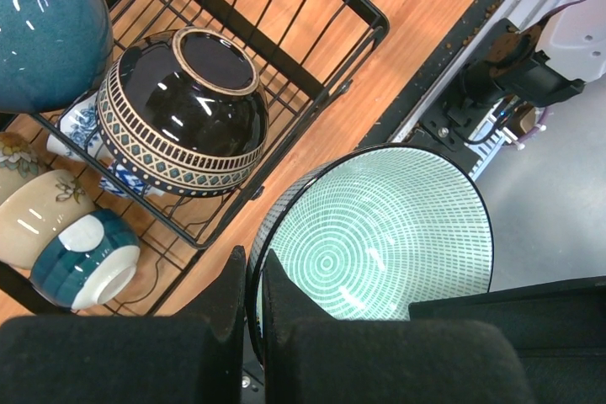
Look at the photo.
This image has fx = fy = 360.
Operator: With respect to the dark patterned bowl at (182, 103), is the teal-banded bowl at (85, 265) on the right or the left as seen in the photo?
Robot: left
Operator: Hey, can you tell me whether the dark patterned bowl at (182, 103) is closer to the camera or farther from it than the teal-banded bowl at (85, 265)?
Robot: closer
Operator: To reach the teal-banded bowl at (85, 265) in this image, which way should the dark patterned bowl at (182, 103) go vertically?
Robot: down
